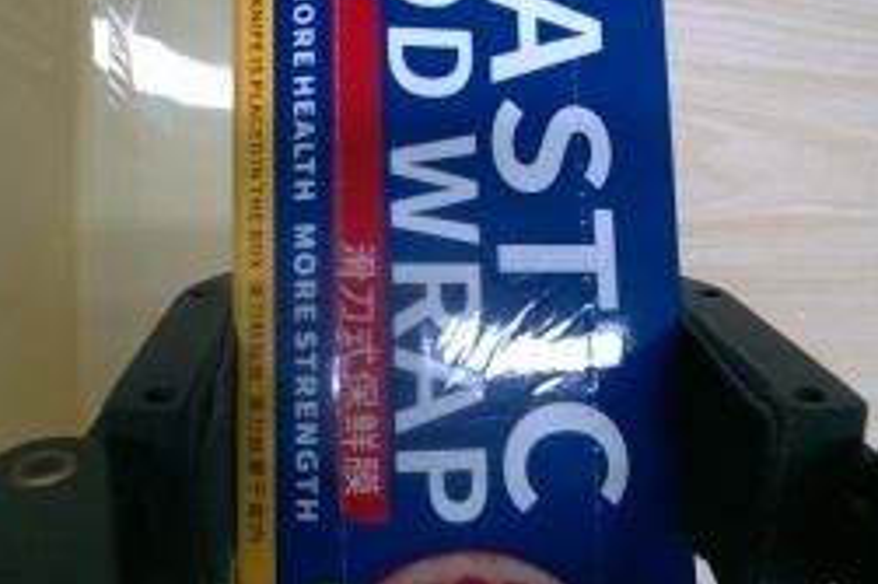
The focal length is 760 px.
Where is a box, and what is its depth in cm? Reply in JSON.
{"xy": [466, 568], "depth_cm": 8.3}
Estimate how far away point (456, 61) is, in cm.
9.2
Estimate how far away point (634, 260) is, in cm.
9.1
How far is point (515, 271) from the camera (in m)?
0.089
